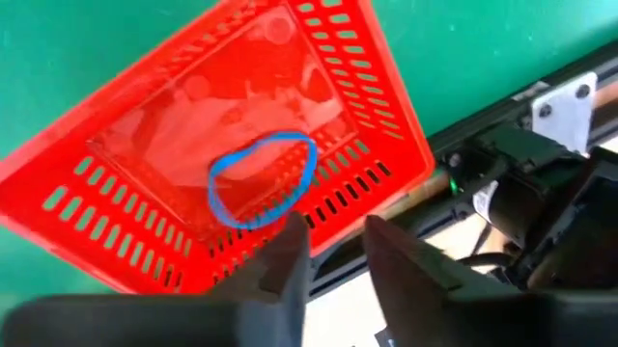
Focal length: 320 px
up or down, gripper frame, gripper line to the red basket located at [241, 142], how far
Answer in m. 0.010 metres up
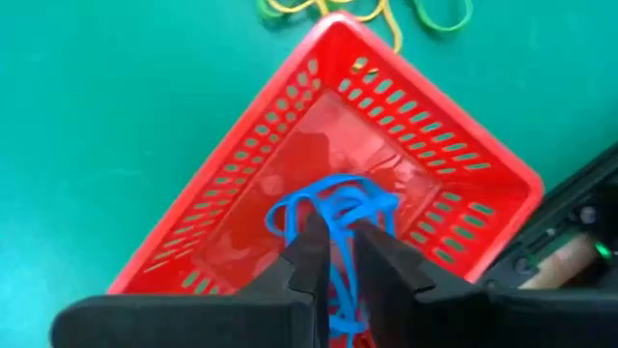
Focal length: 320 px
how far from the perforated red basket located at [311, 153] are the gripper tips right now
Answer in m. approximately 0.075 metres
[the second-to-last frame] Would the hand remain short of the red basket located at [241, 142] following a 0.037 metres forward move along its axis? yes
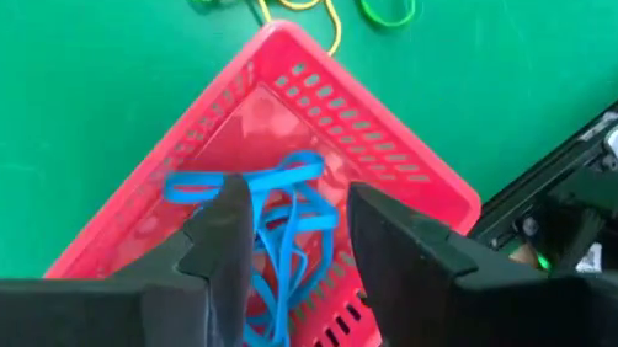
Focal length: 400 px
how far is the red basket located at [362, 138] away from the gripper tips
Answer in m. approximately 0.076 metres
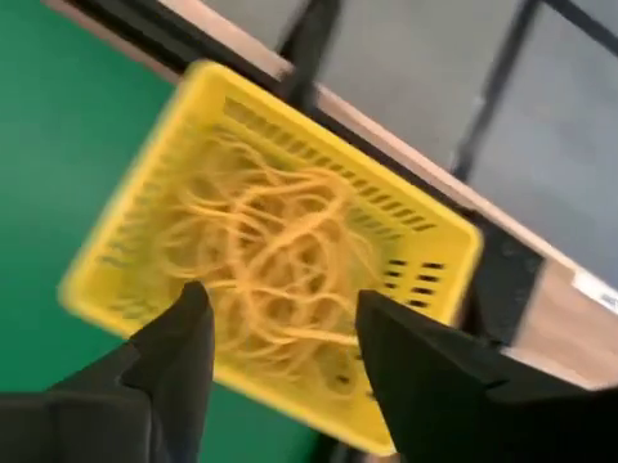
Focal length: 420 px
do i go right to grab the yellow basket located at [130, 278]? no
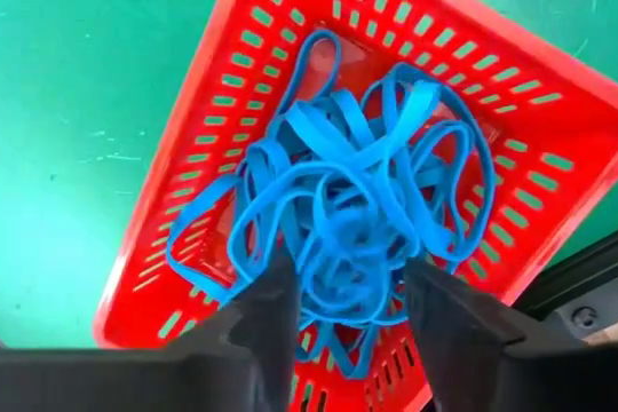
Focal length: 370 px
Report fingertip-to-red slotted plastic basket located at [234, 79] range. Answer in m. approximately 0.067 metres
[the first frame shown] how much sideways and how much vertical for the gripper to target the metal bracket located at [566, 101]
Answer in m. 0.161 metres right / 0.028 metres up
